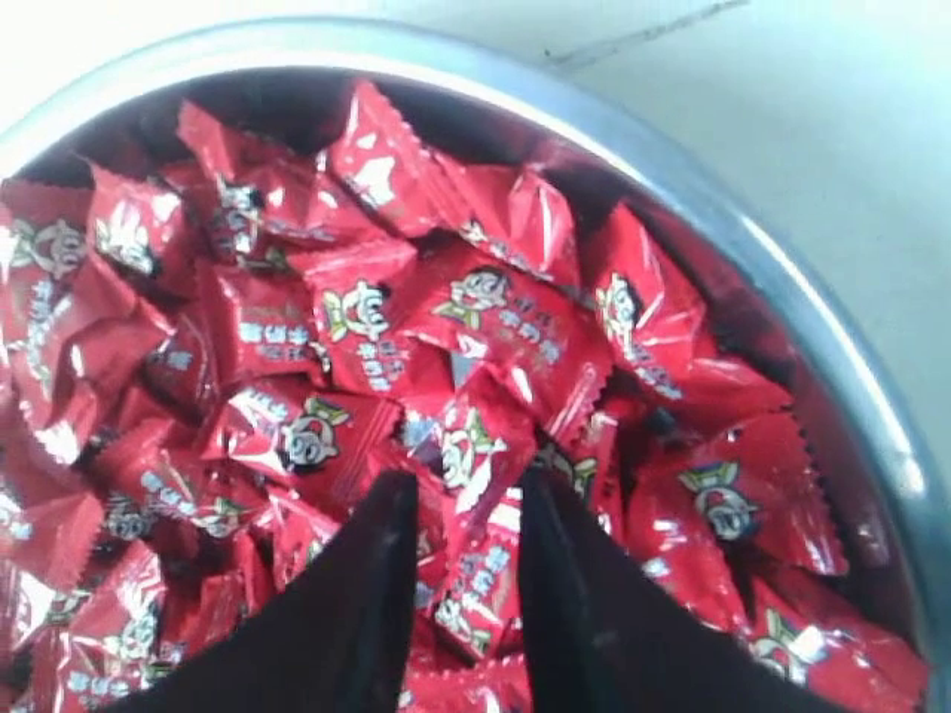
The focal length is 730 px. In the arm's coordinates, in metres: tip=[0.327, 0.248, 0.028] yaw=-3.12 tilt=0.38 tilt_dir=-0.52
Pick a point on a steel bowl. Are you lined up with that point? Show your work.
Steel bowl: at (486, 107)
Going straight down, the gripper lands at: (492, 491)
Offset right in the picture ≈ -0.003 m
Offset up in the picture ≈ 0.067 m
Picture right, in the arm's axes = (cos(yaw), sin(yaw)) = (cos(-3.12), sin(-3.12)) = (-1.000, -0.022)
Picture up, in the arm's axes = (-sin(yaw), cos(yaw)) = (0.022, -1.000)
Move = offset right × picture right + offset up × picture up = -0.003 × (-1.000, -0.022) + 0.067 × (0.022, -1.000) = (0.004, -0.067) m
Target = tip + move = (0.327, 0.248) + (0.004, -0.067) = (0.331, 0.181) m
Distance to move = √(0.004² + (-0.067)²) = 0.067 m
Lined up (within 0.02 m)? 0.067 ≥ 0.02, so no
